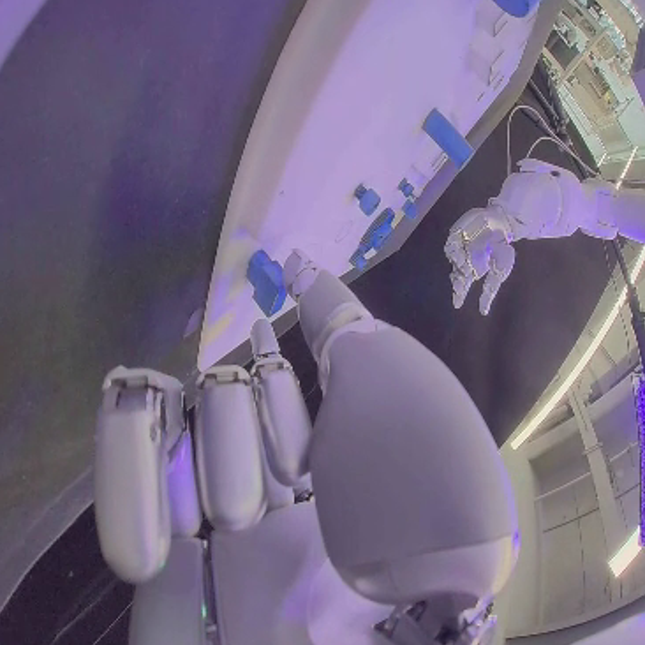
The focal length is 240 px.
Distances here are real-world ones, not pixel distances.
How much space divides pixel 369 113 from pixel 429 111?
72 millimetres

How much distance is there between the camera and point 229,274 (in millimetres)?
117

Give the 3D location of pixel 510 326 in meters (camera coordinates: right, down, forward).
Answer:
(0.962, -0.008, 0.996)

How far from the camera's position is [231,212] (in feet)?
0.286

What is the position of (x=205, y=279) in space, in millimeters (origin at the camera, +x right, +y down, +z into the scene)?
(-57, -18, 108)

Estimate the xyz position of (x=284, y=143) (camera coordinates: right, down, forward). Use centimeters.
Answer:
(-1.3, -4.7, 7.1)

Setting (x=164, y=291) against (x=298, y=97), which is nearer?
(x=298, y=97)

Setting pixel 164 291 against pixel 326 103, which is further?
pixel 164 291

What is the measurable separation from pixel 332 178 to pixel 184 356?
0.407 ft

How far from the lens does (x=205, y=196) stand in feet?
0.244

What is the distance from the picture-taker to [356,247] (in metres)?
0.293

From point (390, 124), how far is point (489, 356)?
129.0 cm

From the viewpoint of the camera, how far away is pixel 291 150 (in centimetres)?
7.3

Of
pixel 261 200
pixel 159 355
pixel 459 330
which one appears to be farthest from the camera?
pixel 459 330

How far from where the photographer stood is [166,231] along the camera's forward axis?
2.75 inches

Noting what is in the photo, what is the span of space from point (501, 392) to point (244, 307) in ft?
4.670

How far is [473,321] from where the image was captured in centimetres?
104.4

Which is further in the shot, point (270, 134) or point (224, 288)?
point (224, 288)

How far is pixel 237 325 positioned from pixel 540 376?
60.86 inches

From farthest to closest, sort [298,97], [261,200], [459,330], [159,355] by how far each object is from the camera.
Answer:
[459,330] > [159,355] > [261,200] > [298,97]

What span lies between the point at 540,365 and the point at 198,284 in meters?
1.554

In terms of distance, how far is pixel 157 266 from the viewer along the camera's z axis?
0.076 meters

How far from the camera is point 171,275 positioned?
0.284ft
